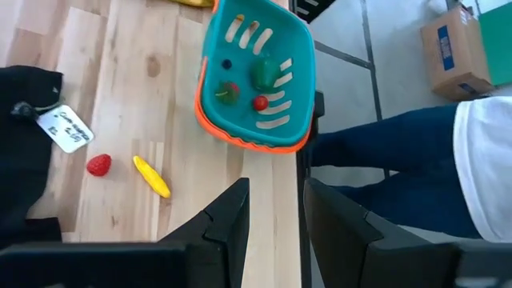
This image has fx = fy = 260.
If a divider were set up midway between the red ball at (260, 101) and the red strawberry at (98, 164), which compartment would the red ball end up in, from the camera's view: right or left?
right
If the picture were mirrored top-to-bottom, would the red strawberry at (98, 164) then sit nearer the top edge than the red ball?
yes
In the camera view, which side of the white tag at (61, 123), right or left, faces away from the gripper?
left
Which sideways nudge to the red ball is the risky one with the red strawberry at (98, 164) nearby, left or right from the camera's view?
left
